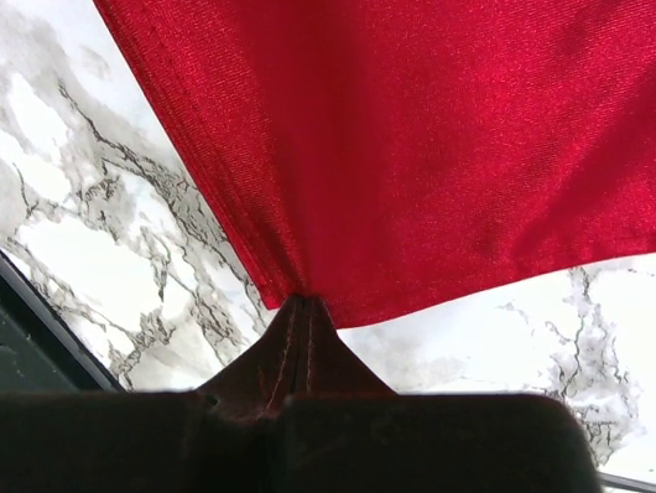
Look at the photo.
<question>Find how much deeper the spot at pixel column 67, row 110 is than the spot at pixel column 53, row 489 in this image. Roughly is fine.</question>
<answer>4 inches.</answer>
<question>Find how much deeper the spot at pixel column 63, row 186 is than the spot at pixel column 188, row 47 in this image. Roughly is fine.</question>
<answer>1 inch.</answer>
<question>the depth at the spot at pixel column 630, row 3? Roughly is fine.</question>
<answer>5 inches.</answer>
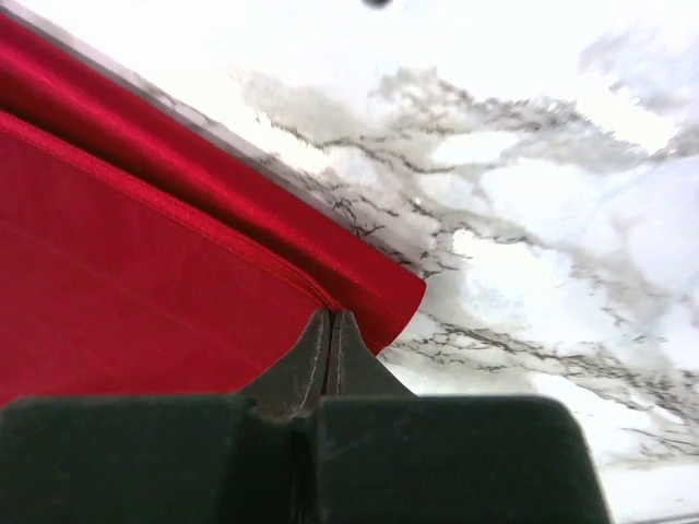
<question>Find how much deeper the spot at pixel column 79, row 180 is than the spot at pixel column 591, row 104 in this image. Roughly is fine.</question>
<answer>2 inches.</answer>
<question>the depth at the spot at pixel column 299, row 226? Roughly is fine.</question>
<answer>7 inches.</answer>
